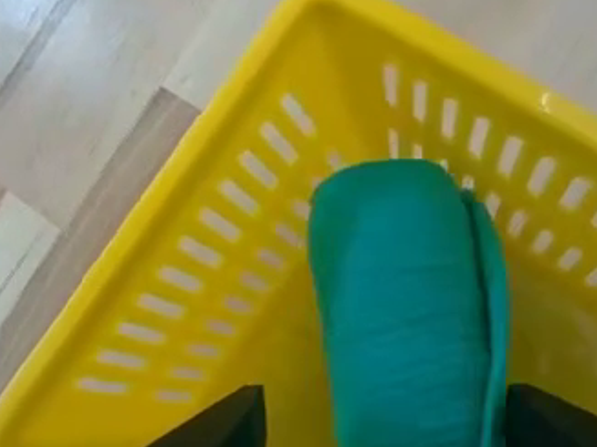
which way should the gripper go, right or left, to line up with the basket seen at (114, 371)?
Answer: Left
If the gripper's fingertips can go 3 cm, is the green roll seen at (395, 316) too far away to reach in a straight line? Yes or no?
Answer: No
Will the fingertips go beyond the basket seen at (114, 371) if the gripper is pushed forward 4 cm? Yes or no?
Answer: Yes
